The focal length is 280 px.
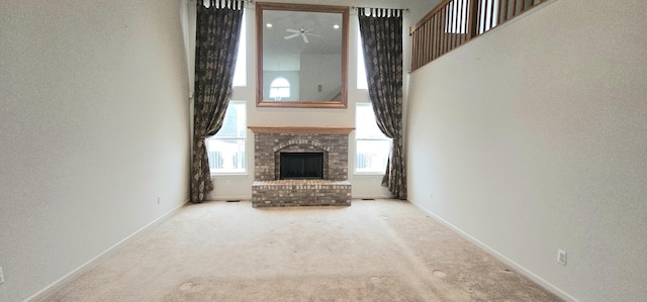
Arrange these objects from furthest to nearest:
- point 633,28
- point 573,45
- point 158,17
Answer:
point 158,17, point 573,45, point 633,28

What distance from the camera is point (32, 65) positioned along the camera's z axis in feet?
6.61

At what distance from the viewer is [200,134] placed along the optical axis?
4.98m

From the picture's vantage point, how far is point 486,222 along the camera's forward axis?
3.09 metres

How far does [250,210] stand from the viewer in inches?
181

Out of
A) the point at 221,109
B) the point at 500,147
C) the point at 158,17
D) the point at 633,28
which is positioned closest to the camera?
the point at 633,28

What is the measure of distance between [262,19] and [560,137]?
4.75 metres

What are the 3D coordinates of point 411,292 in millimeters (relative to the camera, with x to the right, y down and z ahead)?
(723, 1156, 2256)

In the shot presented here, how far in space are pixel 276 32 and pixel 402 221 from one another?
3.96m

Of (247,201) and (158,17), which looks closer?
(158,17)

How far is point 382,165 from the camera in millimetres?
5602

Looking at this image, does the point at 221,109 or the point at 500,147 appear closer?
the point at 500,147

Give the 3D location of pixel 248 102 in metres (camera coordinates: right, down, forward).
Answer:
(-1.42, -0.91, 5.20)

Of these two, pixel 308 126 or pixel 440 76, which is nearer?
pixel 440 76

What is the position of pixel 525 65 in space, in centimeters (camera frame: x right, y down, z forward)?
(187, -80, 257)

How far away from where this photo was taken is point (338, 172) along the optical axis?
536 cm

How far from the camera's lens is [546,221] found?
7.68 feet

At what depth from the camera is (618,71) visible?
1.84 metres

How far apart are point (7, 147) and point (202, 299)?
5.51ft

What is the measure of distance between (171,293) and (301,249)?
1.29 meters

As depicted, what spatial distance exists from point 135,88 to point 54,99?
1.16 meters

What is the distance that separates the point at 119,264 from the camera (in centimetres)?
268

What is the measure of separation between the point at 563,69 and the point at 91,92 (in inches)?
161
